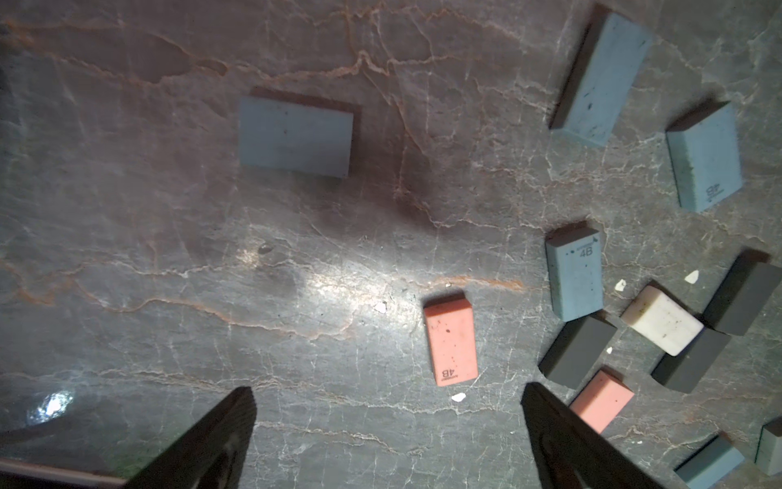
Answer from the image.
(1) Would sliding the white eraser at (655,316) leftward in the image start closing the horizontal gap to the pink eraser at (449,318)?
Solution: yes
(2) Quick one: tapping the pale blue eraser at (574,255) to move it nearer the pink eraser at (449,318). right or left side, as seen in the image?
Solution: right
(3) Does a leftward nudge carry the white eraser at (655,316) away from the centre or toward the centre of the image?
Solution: toward the centre
